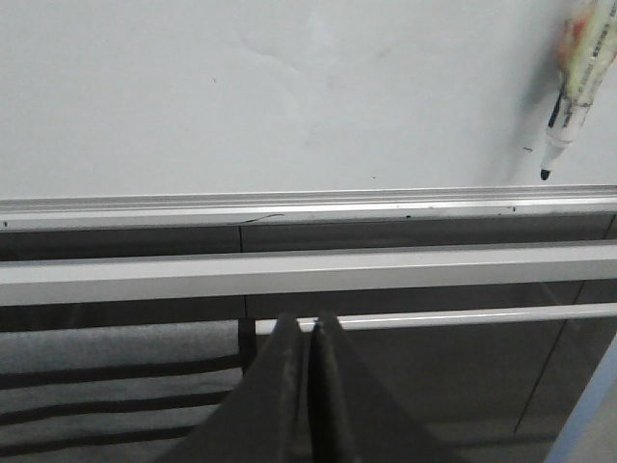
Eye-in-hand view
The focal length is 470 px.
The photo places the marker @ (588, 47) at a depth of 0.215 metres.
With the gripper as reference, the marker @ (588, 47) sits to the right.
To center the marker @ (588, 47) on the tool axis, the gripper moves 0.127 metres to the right and 0.065 metres up.
